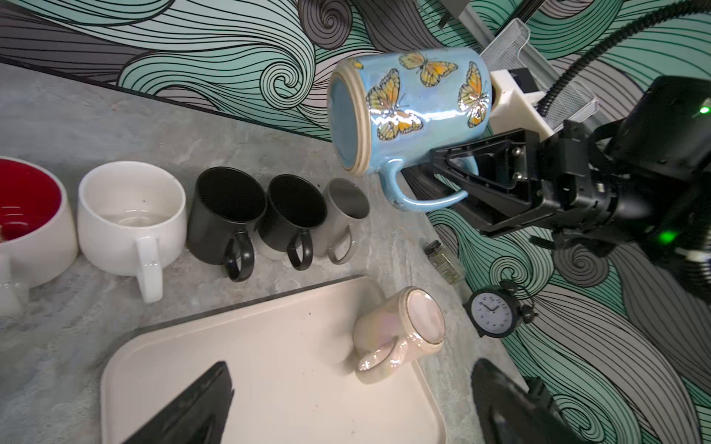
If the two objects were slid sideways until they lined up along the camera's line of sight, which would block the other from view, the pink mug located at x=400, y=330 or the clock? The pink mug
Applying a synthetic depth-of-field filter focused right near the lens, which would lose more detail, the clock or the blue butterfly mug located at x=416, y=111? The clock
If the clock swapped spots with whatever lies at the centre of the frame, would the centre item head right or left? Right
